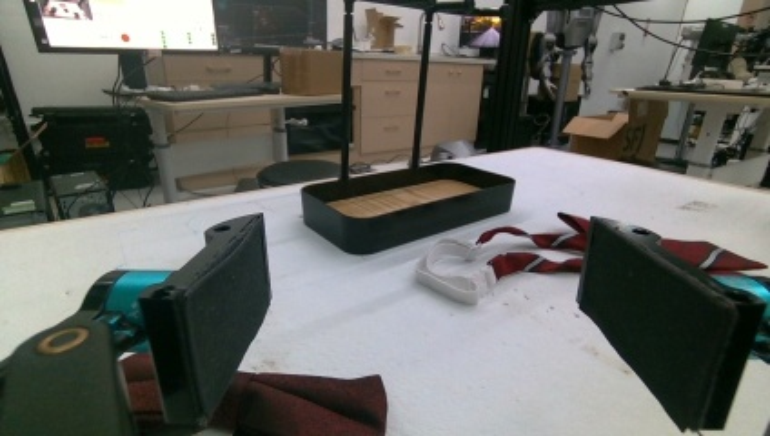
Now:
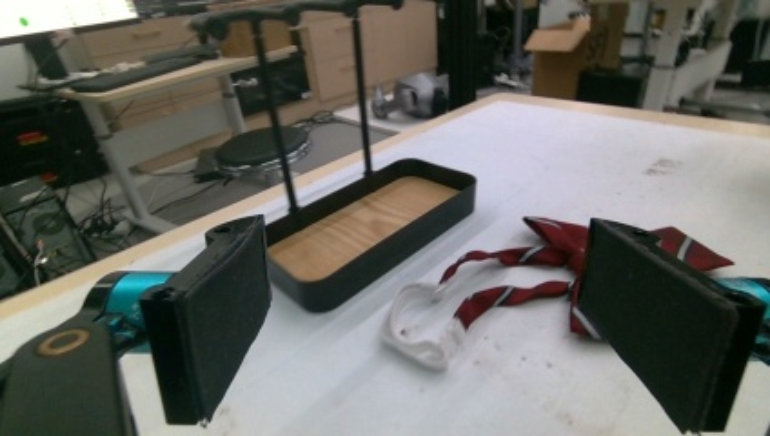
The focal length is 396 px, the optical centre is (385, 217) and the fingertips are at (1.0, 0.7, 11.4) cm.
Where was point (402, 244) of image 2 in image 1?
[440, 221]
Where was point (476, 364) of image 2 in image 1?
[505, 305]
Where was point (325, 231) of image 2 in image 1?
[368, 202]
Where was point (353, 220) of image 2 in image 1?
[394, 199]
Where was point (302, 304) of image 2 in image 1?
[341, 247]
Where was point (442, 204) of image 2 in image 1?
[480, 192]
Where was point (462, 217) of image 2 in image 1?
[498, 212]
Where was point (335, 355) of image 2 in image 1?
[369, 281]
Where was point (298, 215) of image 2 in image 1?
[346, 184]
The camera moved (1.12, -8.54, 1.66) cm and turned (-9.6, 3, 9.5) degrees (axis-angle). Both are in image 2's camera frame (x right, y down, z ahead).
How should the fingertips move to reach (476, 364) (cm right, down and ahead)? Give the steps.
Same point in image 1: (505, 305)
Lens distortion: small
Without the rotation = (505, 305) rotated by (9.6, -3, -9.5) degrees = (488, 218)
Disparity in y = 218 − 364 = -146 px
Pixels from centre = 218 − 217 = 1 px
Depth = (focal length × move down − pixels from centre × move ahead) / disparity = (396 × (-8.54) − 1 × 1.66) / (-146) = (-3381.84 − 1.66) / (-146) = -3383.5 / (-146) = 23.2 cm
Right of the camera = (x − centre x) × depth / focal length = (476 − 385) × 23.2 / 396 = 5.3 cm
Down from the camera = (y − centre y) × depth / focal length = (364 − 217) × 23.2 / 396 = 8.6 cm
From the fingertips = (right, down, depth) − fingertips = (5.3, 8.6, 23.2) − (1.0, 0.7, 11.4) = (4.3, 7.9, 11.8) cm
Between the fingers? no
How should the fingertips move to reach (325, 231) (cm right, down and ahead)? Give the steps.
Same point in image 1: (368, 202)
Lens distortion: small
Without the rotation = (368, 202) rotated by (9.6, -3, -9.5) degrees = (339, 139)
Disparity in y = 139 − 231 = -92 px
Pixels from centre = 139 − 217 = -78 px
Depth = (focal length × move down − pixels from centre × move ahead) / disparity = (396 × (-8.54) − (-78) × 1.66) / (-92) = (-3381.84 − (-129.48)) / (-92) = -3252.36 / (-92) = 35.4 cm
Right of the camera = (x − centre x) × depth / focal length = (325 − 385) × 35.4 / 396 = -5.4 cm
Down from the camera = (y − centre y) × depth / focal length = (231 − 217) × 35.4 / 396 = 1.3 cm
From the fingertips = (right, down, depth) − fingertips = (-5.4, 1.3, 35.4) − (1.0, 0.7, 11.4) = (-6.4, 0.6, 24.0) cm
Between the fingers? no
